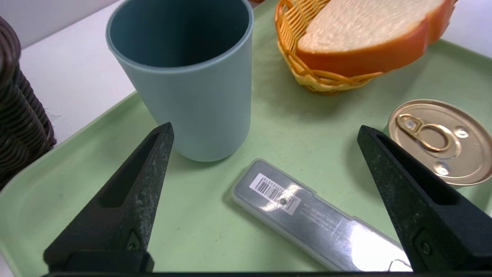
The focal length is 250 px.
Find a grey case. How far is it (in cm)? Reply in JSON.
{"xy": [319, 221], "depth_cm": 15.8}
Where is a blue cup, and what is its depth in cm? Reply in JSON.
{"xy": [192, 72], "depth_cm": 10.5}
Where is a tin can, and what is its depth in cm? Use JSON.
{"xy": [442, 140], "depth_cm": 16.4}
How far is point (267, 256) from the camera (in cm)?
16.1
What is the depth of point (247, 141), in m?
0.207
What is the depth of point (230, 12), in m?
0.138
